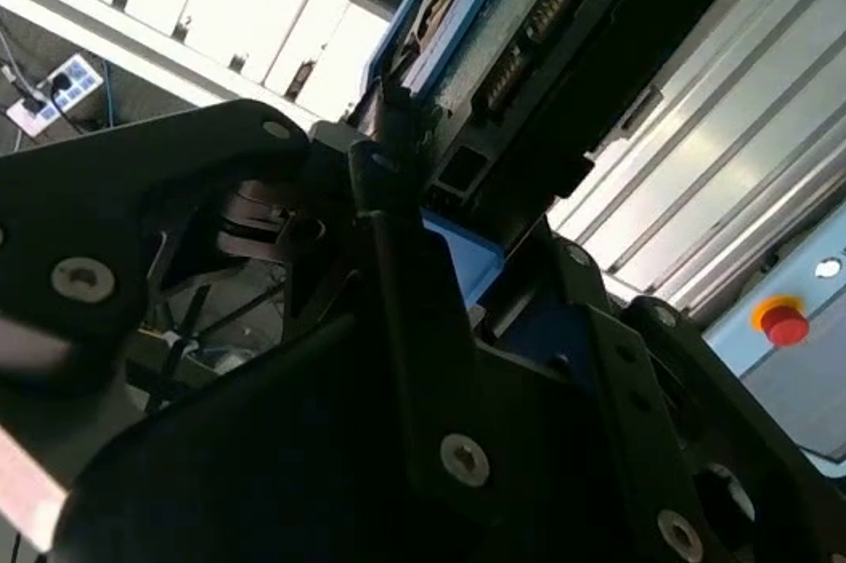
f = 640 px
How wide should I open the fingers to get around the red button?
A: 3.1 cm B: 5.7 cm
-> A
